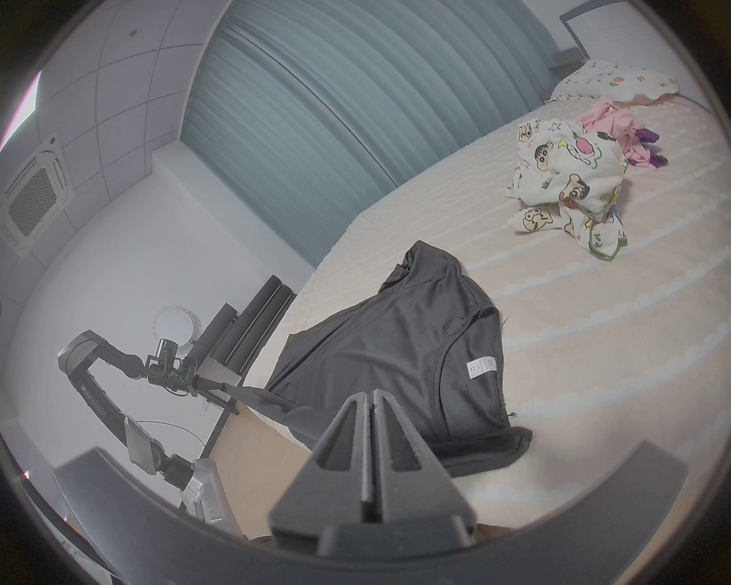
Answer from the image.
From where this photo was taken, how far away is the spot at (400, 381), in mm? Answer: Looks like 250 millimetres.
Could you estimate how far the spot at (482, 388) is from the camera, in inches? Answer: Roughly 6.7 inches from the viewpoint.
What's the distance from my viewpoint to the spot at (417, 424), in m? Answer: The depth is 0.193 metres.
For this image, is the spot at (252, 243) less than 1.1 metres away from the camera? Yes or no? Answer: no
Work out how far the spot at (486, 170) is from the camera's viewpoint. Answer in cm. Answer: The spot at (486, 170) sits about 51.3 centimetres away.
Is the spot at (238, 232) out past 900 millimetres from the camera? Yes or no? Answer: yes
